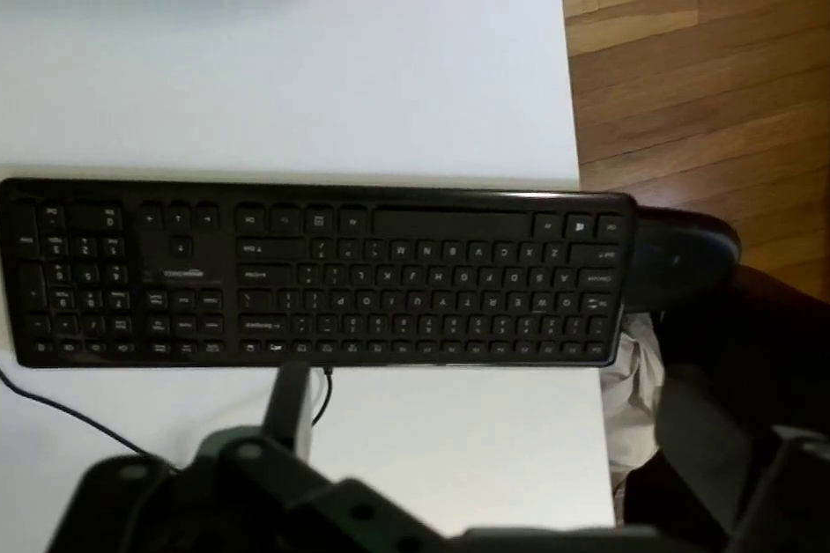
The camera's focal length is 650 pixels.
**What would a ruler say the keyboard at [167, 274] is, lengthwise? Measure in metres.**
0.446 m

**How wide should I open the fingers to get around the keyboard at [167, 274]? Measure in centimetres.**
13.1 cm

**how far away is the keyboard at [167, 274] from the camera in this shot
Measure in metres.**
0.458 m

